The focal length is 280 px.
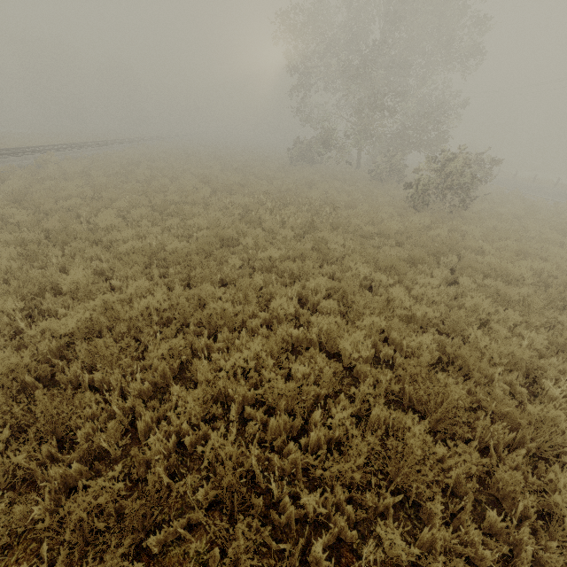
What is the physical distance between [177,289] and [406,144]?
24.4 m

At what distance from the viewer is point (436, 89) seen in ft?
82.7

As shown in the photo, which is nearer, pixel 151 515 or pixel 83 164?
pixel 151 515

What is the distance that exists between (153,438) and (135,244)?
563 centimetres

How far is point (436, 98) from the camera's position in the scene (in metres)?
23.6

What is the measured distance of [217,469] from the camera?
3.09 m

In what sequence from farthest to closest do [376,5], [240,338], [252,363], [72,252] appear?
[376,5]
[72,252]
[240,338]
[252,363]

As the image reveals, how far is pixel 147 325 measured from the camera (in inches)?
212

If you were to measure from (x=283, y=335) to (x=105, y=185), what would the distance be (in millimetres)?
13074

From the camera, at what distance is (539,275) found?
8.39 m

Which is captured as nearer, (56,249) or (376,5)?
(56,249)

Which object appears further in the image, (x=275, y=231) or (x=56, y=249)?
(x=275, y=231)

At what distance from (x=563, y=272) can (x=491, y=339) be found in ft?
19.2

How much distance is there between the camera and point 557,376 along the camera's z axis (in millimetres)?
4613

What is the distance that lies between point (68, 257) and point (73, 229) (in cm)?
165

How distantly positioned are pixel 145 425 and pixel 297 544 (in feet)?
6.98

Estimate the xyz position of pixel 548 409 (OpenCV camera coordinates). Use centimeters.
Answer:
(347, 165, 371)

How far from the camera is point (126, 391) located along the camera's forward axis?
3.95 m

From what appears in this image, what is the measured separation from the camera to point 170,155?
82.3 feet

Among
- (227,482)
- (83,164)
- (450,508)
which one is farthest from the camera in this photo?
(83,164)

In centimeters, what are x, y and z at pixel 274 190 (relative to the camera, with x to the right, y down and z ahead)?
(-52, -515, 1577)

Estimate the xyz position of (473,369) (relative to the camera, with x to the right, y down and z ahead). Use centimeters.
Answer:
(302, 137, 450)
